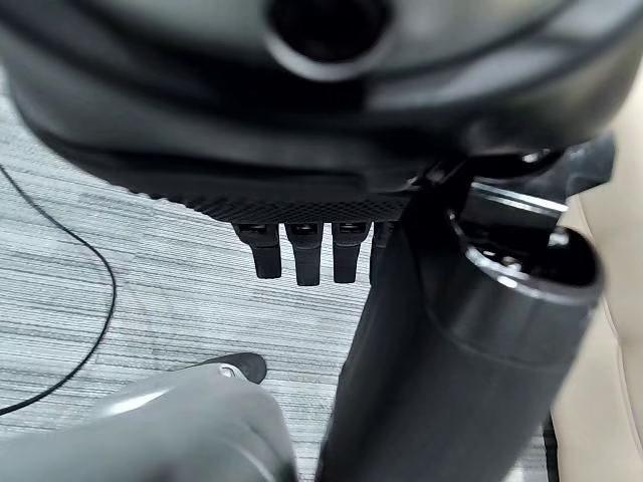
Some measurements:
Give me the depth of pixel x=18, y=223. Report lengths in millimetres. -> Roughly 523 millimetres from the viewpoint.
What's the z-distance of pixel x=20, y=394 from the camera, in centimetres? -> 46.9 centimetres or so.
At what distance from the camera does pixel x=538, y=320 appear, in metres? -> Maybe 0.051 metres.
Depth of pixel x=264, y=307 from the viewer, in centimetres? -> Looks like 59.4 centimetres.
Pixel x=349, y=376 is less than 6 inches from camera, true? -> Yep
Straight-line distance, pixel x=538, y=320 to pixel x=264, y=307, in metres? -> Around 0.578 metres.
